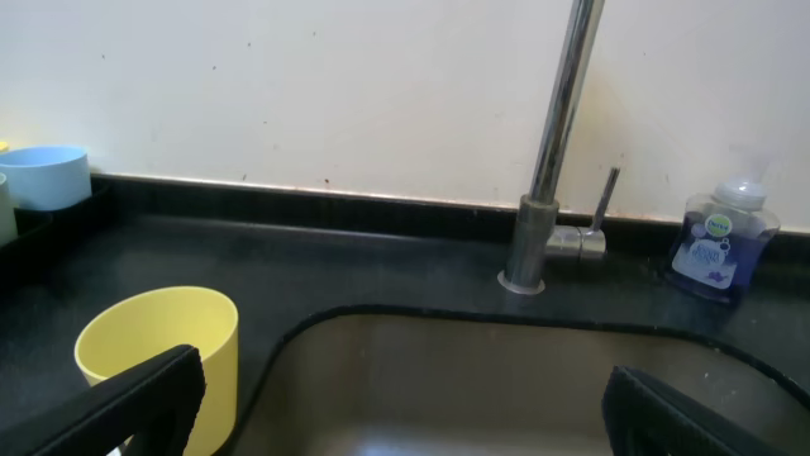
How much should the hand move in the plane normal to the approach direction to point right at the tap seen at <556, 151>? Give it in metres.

Right 0.126 metres, down 0.031 metres.

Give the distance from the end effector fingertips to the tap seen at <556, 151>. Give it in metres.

About 0.309 metres.

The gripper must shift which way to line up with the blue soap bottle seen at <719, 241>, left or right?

Right.

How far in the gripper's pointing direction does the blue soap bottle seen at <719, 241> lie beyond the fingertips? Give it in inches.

About 11.1 inches.

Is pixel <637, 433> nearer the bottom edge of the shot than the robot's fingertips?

Yes.

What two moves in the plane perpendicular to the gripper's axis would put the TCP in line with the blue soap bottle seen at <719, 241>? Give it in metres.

Right 0.301 metres, down 0.121 metres.

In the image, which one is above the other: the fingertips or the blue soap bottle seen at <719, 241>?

The blue soap bottle seen at <719, 241>.

